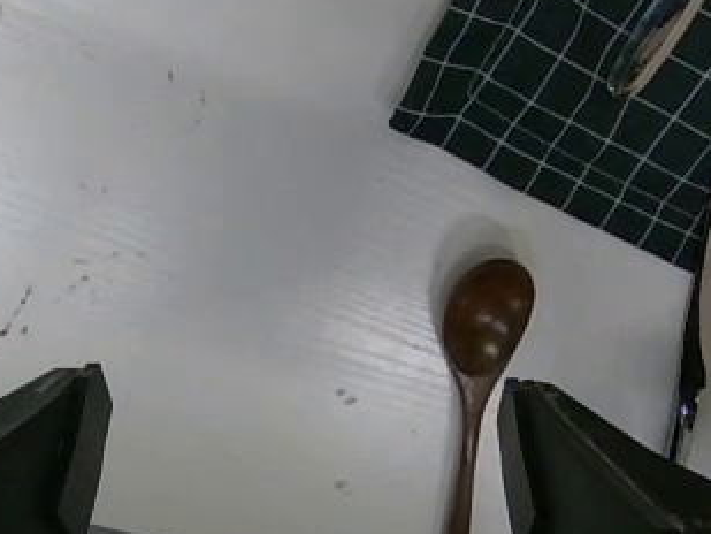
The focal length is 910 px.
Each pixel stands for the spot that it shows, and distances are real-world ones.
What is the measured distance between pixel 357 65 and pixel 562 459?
189 millimetres

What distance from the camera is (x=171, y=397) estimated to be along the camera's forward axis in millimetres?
321

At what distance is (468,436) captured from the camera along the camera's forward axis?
0.34 metres

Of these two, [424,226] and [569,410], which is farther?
[424,226]

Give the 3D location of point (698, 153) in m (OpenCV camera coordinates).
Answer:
(0.118, -0.039, 0.313)

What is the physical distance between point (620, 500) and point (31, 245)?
0.779 feet

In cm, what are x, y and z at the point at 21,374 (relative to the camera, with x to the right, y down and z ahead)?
(-11.5, 3.7, 30.7)

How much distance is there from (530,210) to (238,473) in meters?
0.14

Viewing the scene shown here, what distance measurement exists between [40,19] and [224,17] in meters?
0.05

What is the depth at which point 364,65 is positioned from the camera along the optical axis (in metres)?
0.28

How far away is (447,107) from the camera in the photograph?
289mm

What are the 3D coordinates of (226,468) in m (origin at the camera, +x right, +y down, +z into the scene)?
(-0.049, 0.076, 0.338)

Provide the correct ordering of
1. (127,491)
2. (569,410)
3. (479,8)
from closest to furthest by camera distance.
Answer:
(569,410)
(479,8)
(127,491)

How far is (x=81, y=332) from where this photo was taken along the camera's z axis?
305 millimetres

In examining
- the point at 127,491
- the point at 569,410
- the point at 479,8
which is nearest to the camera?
the point at 569,410

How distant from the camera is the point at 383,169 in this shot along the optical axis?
0.30 metres

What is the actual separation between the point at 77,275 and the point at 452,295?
126 mm

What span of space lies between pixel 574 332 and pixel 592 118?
0.272ft

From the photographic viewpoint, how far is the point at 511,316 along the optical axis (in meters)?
0.31

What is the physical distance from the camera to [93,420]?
0.16 m

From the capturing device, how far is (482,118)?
0.966 feet

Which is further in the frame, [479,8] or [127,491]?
[127,491]
